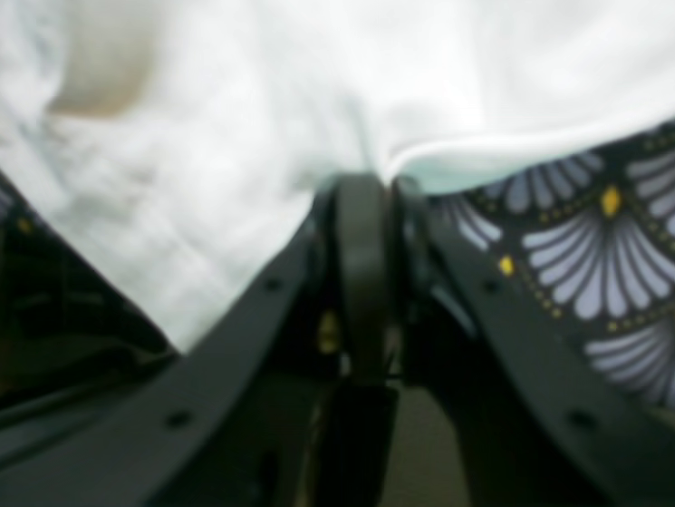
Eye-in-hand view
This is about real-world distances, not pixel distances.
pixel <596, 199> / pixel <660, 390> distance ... 40 mm
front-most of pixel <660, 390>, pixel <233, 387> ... Pixel <233, 387>
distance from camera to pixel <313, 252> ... 92 mm
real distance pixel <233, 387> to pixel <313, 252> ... 34 mm
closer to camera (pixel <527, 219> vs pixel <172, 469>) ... Pixel <172, 469>
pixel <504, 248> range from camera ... 104 mm
